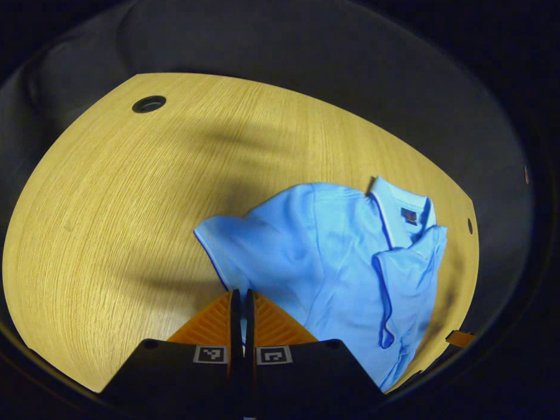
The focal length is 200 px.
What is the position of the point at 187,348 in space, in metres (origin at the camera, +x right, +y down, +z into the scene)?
(-0.037, 0.071, 0.057)

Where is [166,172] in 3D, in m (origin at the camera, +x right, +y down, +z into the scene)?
(-0.122, -0.049, 0.180)

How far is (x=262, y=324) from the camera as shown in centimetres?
9.4

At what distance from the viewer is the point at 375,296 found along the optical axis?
0.18 metres

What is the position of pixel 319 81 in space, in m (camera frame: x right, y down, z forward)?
(0.087, -0.263, 0.271)

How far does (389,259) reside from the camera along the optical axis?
0.654 ft

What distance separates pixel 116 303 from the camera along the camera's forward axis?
0.11 meters

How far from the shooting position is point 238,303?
0.12m

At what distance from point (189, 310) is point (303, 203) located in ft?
0.53

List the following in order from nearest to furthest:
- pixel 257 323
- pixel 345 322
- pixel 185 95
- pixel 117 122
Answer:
pixel 257 323 < pixel 345 322 < pixel 117 122 < pixel 185 95

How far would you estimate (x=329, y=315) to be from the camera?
0.17 meters

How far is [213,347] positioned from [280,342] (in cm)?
3.5

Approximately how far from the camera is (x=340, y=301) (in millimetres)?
174

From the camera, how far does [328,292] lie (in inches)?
6.87

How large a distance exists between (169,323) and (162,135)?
9.80 inches

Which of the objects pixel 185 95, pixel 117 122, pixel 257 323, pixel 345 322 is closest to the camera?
pixel 257 323

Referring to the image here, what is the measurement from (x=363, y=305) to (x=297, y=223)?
0.13 m

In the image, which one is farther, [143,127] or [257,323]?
[143,127]

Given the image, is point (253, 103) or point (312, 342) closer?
point (312, 342)

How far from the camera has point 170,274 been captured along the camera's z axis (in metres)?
0.14

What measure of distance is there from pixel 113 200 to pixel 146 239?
0.228 ft

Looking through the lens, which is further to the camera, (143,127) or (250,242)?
(143,127)

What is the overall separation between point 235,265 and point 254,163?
131 mm
